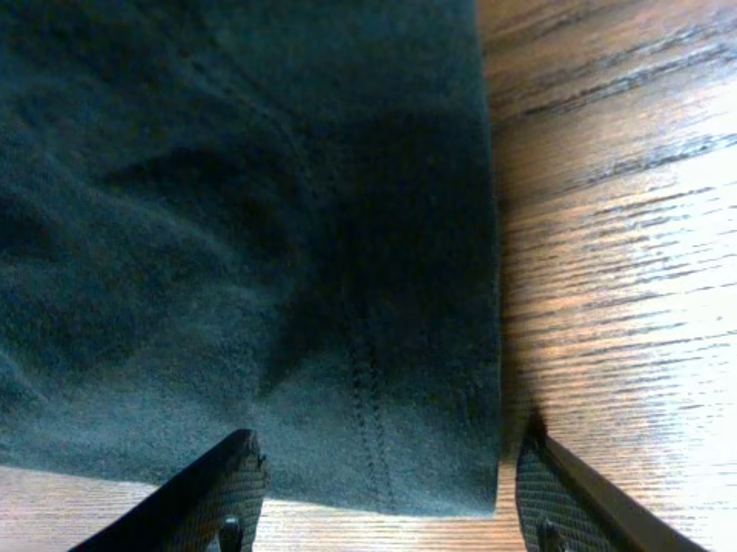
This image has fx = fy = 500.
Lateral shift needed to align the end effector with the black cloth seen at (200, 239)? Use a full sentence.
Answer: The lateral move that lines the hand up with the black cloth seen at (200, 239) is 29 mm to the left.
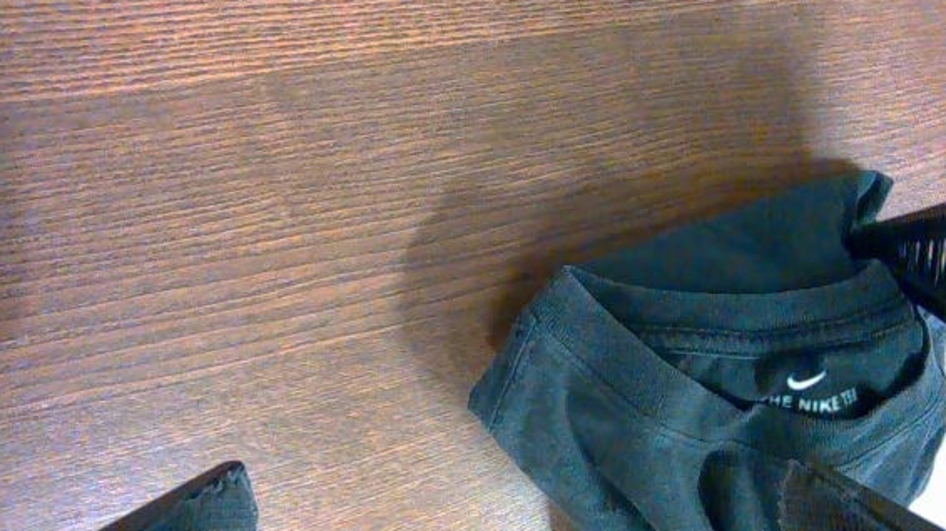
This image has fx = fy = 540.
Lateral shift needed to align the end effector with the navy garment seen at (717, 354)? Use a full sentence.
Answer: The lateral move that lines the hand up with the navy garment seen at (717, 354) is 74 mm to the right.
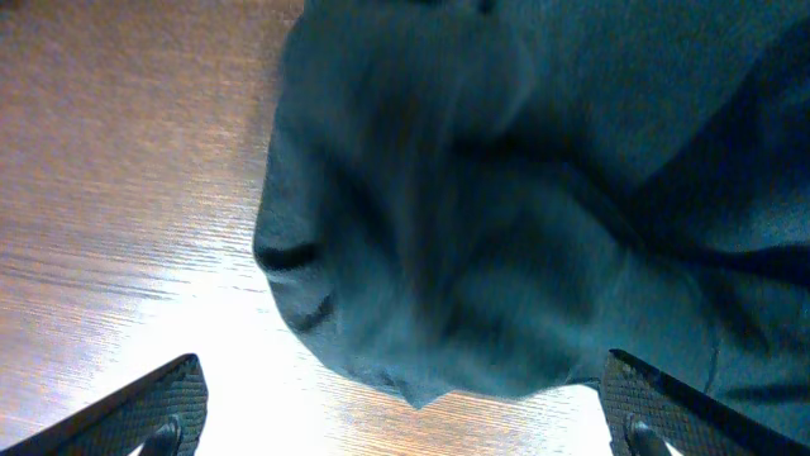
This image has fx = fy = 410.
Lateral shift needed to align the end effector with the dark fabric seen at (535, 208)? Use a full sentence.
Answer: The lateral move that lines the hand up with the dark fabric seen at (535, 208) is 50 mm to the right.
